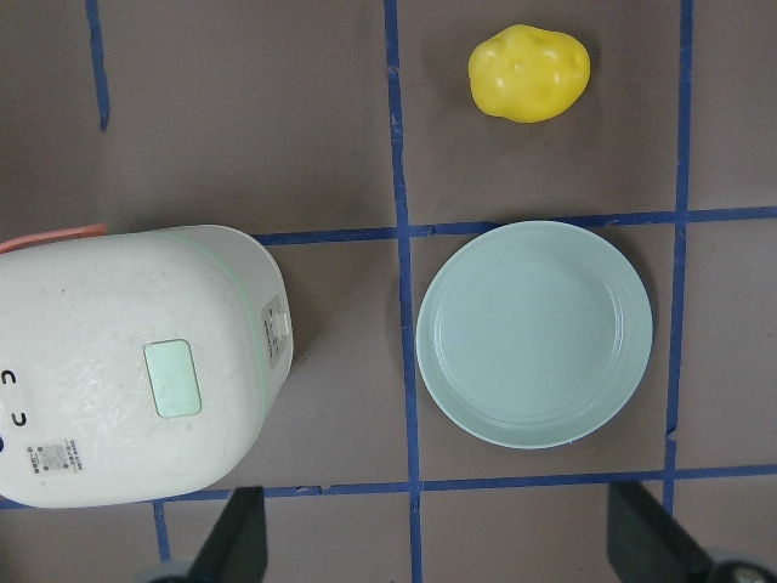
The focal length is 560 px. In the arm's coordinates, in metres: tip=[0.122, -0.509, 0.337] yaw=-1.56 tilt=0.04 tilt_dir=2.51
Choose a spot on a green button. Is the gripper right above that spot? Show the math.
Green button: at (168, 358)
Where the gripper would land: (415, 307)
Gap right in the picture ≈ -0.143 m
Gap up in the picture ≈ 0.003 m
Picture right, in the arm's axes = (cos(yaw), sin(yaw)) = (cos(-1.56), sin(-1.56)) = (0.011, -1.000)
Picture up, in the arm's axes = (-sin(yaw), cos(yaw)) = (1.000, 0.011)
Move = gap right × picture right + gap up × picture up = -0.143 × (0.011, -1.000) + 0.003 × (1.000, 0.011) = (0.001, 0.143) m
New position = tip + move = (0.122, -0.509) + (0.001, 0.143) = (0.123, -0.366) m
Length of the move = √(0.001² + 0.143²) = 0.143 m
Lined up (within 0.02 m)? 0.143 ≥ 0.02, so no
